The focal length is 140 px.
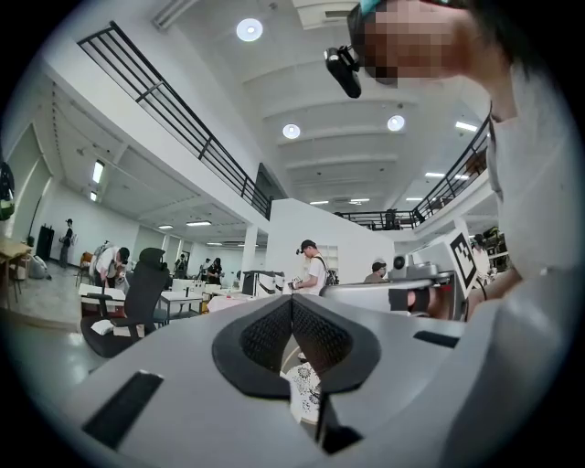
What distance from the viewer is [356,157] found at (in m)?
5.149

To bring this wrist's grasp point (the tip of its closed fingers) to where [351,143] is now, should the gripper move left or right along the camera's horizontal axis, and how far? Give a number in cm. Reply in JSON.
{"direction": "right", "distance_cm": 236.0}

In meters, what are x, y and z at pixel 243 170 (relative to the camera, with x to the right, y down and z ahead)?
(-1.300, -1.644, 3.486)

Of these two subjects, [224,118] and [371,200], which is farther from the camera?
[371,200]

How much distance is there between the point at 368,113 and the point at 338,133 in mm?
1287

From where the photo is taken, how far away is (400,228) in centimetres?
502.8

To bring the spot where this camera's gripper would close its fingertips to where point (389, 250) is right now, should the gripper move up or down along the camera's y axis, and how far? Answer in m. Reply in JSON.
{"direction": "down", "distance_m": 0.527}

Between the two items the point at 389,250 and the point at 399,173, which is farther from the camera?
the point at 399,173

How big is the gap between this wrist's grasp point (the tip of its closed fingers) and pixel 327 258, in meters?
3.833

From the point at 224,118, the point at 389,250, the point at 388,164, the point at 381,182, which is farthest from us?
the point at 381,182

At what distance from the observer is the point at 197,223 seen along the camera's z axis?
3870 mm

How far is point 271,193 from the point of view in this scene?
6.863 m

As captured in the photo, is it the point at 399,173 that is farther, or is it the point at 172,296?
the point at 399,173

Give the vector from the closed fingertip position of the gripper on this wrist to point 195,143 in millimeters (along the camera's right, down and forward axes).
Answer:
(-1867, -1750, 1970)

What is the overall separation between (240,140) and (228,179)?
138.2 cm

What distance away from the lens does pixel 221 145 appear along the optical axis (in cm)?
267.0

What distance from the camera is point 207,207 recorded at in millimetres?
3352

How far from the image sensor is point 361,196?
7331 millimetres

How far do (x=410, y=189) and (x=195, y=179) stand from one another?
8.615 meters

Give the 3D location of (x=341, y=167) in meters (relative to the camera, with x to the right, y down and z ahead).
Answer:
(2.291, -2.861, 5.749)

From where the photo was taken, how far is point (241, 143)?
3.449m

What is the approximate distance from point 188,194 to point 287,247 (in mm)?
3045

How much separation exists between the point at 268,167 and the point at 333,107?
3118 millimetres

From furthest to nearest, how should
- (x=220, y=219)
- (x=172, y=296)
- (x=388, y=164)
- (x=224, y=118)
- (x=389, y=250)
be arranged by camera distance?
1. (x=388, y=164)
2. (x=220, y=219)
3. (x=389, y=250)
4. (x=224, y=118)
5. (x=172, y=296)

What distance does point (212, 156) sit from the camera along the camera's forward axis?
255.1 cm

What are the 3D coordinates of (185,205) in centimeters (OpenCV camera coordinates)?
(-272.2, -64.7, 299.8)

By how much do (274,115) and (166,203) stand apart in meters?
4.434
